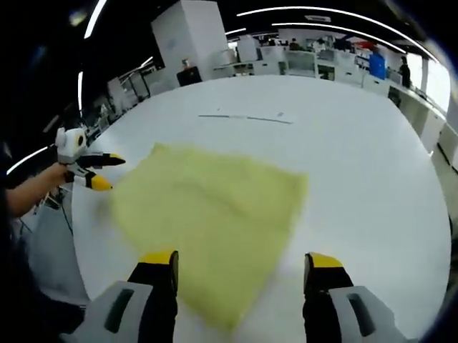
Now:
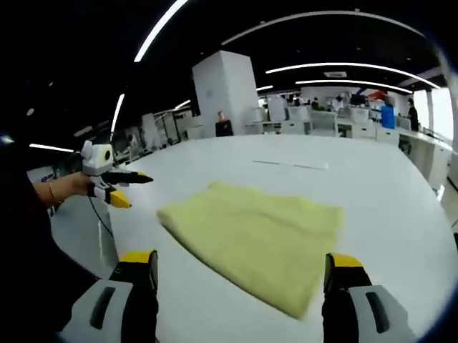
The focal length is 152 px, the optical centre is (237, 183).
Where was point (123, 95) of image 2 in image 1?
[81, 73]
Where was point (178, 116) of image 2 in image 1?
[146, 71]
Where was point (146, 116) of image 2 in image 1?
[111, 82]
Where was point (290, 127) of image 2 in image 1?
[262, 67]
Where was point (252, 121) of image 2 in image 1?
[221, 64]
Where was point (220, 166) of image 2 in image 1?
[162, 129]
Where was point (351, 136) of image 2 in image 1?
[333, 79]
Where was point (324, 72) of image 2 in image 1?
[305, 15]
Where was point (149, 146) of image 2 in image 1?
[118, 110]
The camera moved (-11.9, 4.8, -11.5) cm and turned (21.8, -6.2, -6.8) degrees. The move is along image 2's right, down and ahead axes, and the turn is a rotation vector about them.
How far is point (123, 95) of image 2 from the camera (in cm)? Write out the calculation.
In image 1: (81, 73)
Lens distortion: too large to triangulate
Depth ≈ 293.0 cm
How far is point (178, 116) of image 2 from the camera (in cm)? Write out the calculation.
In image 1: (146, 71)
Lens distortion: too large to triangulate
Depth ≈ 499.9 cm
